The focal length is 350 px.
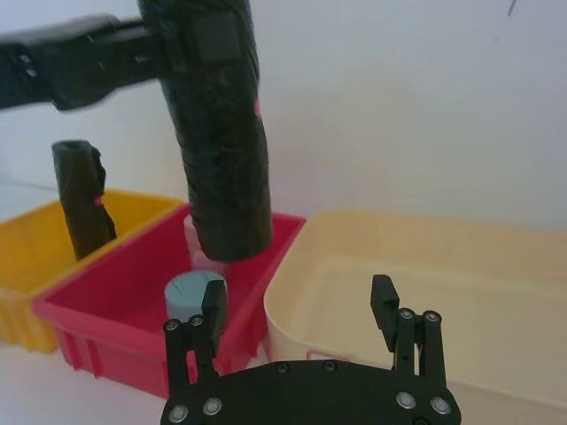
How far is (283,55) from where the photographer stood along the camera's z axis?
442mm

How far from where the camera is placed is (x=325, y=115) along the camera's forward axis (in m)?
0.46

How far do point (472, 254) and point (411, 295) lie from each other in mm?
92

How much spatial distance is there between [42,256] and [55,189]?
0.29 metres

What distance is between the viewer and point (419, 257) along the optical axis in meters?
0.44

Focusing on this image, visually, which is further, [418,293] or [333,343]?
[418,293]

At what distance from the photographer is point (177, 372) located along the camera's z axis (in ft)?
0.41

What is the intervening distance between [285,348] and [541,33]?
1.351ft

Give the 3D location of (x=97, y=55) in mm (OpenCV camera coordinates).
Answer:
(-71, -59, 130)

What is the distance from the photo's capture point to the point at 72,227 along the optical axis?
42.4 cm

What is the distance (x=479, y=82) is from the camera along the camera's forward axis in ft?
1.30

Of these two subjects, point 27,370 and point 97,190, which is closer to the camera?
point 27,370

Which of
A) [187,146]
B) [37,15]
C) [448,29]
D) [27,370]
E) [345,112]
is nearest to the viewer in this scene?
[187,146]

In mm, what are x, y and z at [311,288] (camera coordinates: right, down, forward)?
(31, 91, 418)

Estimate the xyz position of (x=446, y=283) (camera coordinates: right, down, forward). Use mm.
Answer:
(199, 88, 429)

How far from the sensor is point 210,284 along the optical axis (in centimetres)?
16.8

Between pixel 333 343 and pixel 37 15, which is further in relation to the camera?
pixel 37 15

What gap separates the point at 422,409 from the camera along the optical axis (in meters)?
0.10

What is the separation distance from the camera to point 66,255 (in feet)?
1.56

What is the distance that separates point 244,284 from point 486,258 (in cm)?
29.4

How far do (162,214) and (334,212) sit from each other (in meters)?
0.22

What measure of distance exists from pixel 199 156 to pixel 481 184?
0.39m

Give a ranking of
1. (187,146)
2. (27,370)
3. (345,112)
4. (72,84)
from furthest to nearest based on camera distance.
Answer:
(345,112) > (27,370) > (187,146) > (72,84)
